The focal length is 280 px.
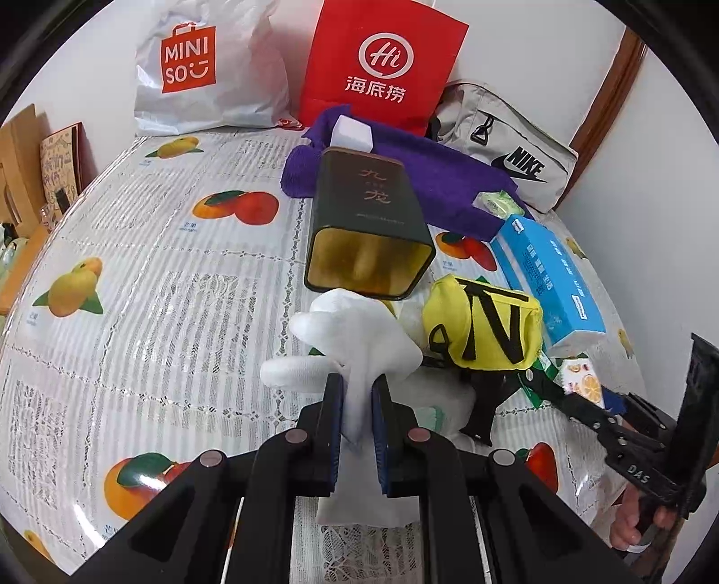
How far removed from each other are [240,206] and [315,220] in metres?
0.118

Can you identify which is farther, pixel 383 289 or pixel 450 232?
pixel 450 232

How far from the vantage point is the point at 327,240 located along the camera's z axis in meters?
0.160

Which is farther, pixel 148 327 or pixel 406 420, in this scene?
pixel 148 327

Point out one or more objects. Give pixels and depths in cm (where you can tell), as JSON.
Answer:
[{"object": "white sponge", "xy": [355, 133], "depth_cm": 30.8}, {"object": "white tissue", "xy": [360, 342], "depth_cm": 12.8}, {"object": "Miniso bag", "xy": [202, 68]}, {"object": "red paper bag", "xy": [381, 63]}, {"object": "Nike pouch", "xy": [503, 144], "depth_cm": 37.8}, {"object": "dark tin", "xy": [366, 220], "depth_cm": 16.1}]

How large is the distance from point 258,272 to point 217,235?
56mm

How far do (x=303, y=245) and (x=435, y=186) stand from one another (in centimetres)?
23.5

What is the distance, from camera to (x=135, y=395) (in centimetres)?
12.1

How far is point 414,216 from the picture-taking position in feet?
0.580

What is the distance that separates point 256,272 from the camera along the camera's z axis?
194 mm

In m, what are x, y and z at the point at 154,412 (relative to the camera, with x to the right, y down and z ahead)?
(-0.115, 0.058, 0.121)

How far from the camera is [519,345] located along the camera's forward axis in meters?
0.182

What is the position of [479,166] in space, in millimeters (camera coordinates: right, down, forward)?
(223, -259, 408)

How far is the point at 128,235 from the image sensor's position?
0.584ft

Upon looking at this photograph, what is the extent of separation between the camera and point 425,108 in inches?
14.36

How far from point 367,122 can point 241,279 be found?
34.0 cm

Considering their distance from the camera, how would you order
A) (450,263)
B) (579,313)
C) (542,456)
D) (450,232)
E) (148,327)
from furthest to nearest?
(450,232) > (450,263) > (579,313) > (542,456) > (148,327)

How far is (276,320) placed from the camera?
0.177 metres
